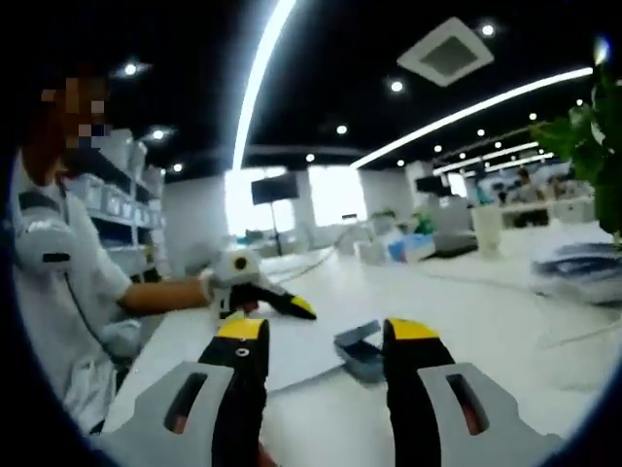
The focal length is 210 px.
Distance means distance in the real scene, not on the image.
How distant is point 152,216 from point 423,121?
5.171m

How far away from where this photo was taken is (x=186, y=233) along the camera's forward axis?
12.612ft

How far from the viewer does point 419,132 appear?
368.1cm

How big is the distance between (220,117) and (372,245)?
124.68 inches

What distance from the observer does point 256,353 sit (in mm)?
73

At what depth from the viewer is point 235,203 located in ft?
14.294

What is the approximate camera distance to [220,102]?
2263mm

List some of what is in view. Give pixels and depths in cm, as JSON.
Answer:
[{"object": "paper", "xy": [296, 356], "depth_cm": 19.1}, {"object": "punch", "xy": [361, 350], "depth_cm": 15.0}]

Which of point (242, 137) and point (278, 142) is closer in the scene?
point (242, 137)

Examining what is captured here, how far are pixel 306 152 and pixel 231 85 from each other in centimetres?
250.6

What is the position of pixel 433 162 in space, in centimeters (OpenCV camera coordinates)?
(312.0, -177.2, 498.6)

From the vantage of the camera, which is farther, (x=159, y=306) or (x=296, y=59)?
(x=296, y=59)

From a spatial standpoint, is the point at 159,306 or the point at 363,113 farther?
the point at 363,113

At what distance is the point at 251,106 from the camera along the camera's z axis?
7.432 ft

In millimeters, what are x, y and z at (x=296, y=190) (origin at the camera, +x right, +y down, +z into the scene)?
(-296, -424, 2388)

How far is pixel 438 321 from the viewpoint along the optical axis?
0.671 feet

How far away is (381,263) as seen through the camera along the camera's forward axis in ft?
1.967

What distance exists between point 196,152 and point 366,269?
4103 millimetres
